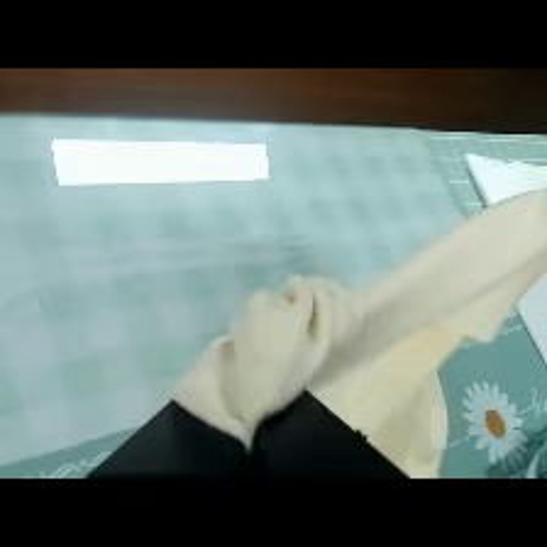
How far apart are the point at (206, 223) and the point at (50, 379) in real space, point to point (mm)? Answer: 263 millimeters
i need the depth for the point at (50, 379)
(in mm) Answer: 529 millimeters
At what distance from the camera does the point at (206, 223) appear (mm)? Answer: 697 millimeters
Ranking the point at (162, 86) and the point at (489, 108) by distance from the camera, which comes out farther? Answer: the point at (489, 108)
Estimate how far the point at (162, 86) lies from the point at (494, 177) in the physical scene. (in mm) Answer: 1035 millimeters
